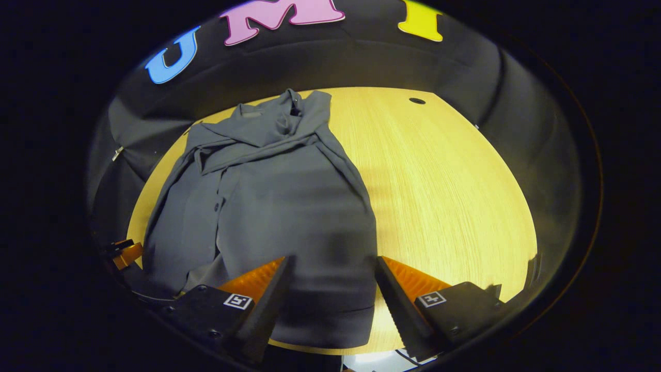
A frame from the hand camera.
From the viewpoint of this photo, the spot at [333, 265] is 15.6 centimetres away.
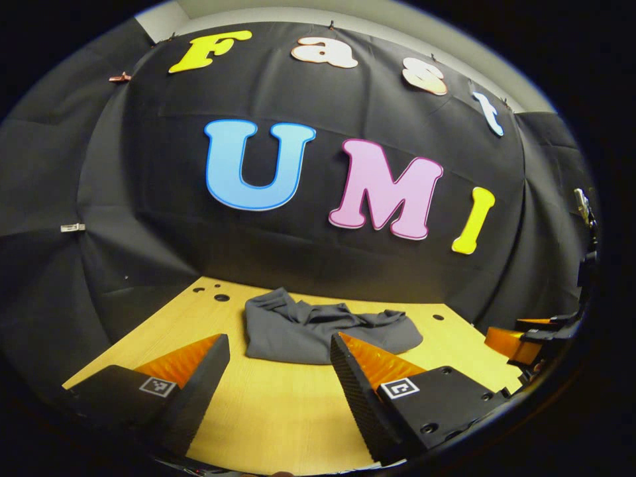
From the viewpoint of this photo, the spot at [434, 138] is 56.2 centimetres away.
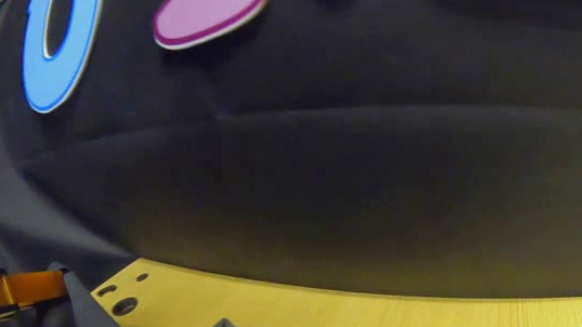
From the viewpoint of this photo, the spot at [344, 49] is 20.6 centimetres away.
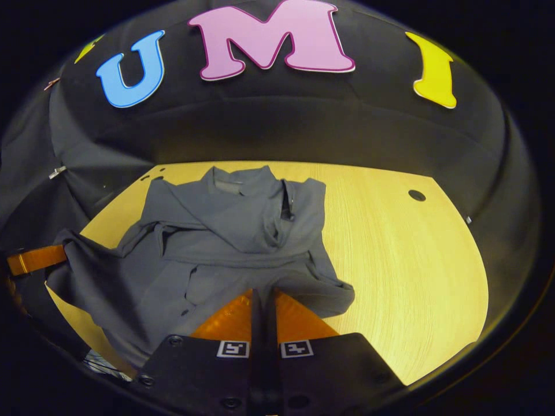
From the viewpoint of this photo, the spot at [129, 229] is 29.7 centimetres away.
